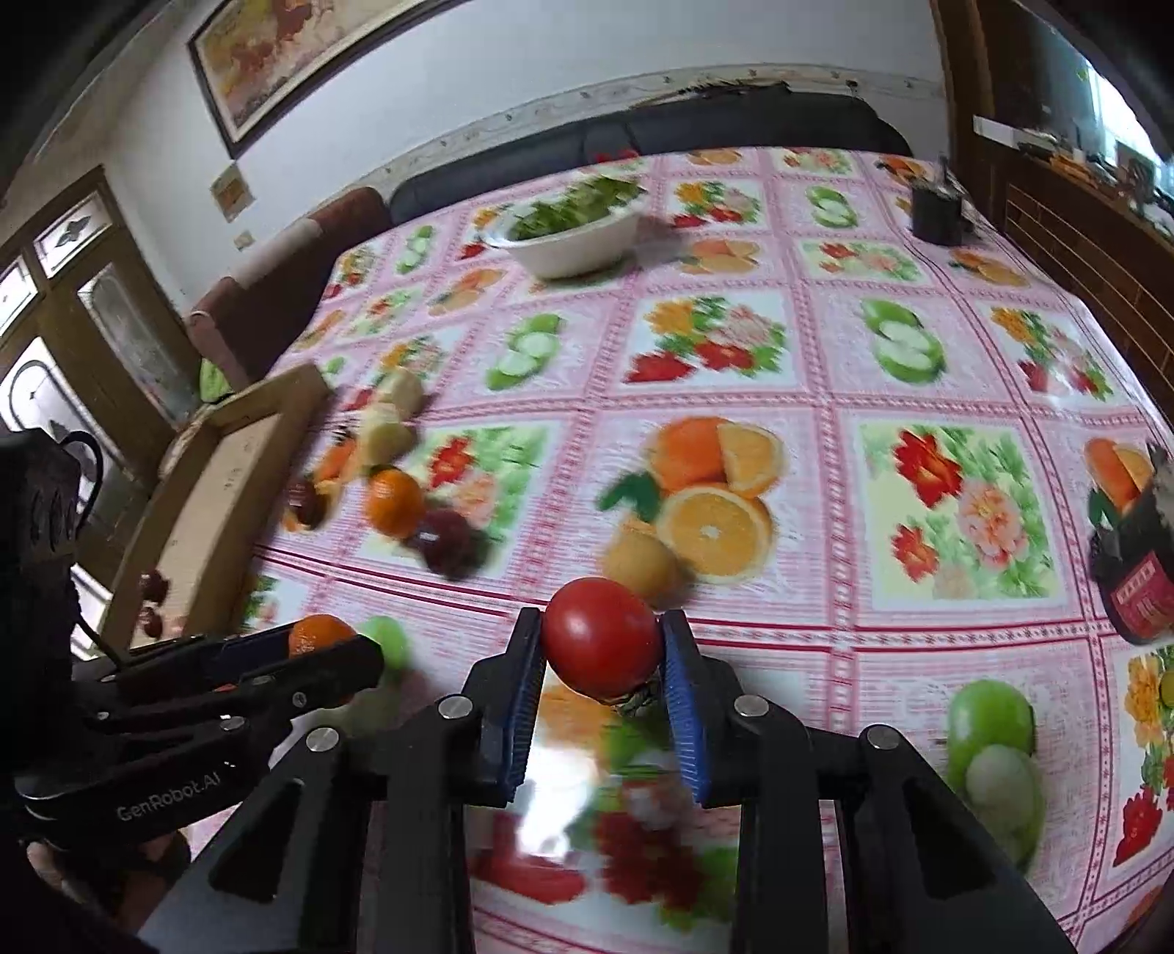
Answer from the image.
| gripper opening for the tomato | 3.2 cm. |
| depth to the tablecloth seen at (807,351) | 22.7 cm. |
